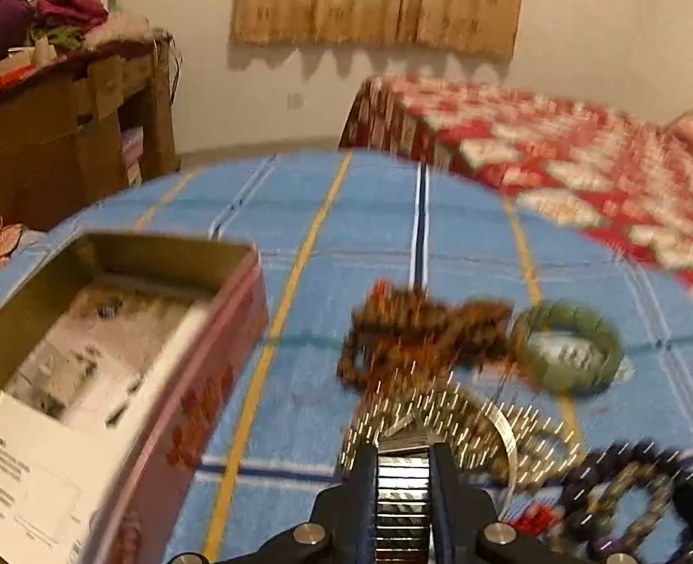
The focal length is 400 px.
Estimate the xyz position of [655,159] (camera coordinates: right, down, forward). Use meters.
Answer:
(0.780, -0.367, 0.794)

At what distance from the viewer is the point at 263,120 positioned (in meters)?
2.10

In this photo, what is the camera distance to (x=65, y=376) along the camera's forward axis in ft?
0.63

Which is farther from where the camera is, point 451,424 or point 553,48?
point 553,48

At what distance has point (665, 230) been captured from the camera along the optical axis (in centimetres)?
37.0

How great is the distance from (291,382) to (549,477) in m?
0.13

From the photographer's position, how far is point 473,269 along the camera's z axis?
0.875 ft

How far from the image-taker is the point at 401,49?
195.5 centimetres

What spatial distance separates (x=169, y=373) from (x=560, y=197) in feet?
1.51

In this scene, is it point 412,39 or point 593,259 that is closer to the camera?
point 593,259

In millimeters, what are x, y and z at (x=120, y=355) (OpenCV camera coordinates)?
(-133, 36, 207)

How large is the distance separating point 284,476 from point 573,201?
1.441ft

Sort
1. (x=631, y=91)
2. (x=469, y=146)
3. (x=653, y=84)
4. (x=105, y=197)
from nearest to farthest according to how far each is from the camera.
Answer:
(x=469, y=146) → (x=105, y=197) → (x=653, y=84) → (x=631, y=91)

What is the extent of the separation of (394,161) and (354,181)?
74mm

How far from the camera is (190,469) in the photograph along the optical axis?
15.0 cm

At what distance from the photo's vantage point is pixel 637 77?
1913 millimetres

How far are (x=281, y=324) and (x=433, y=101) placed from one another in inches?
32.11

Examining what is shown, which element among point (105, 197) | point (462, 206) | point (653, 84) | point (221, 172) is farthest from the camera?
point (653, 84)

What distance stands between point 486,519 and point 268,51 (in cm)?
225.1

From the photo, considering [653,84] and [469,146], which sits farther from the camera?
[653,84]

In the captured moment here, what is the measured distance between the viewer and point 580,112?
117.9 cm

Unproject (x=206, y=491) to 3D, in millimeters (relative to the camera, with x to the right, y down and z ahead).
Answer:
(-62, 84, 146)

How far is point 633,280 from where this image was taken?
9.35 inches
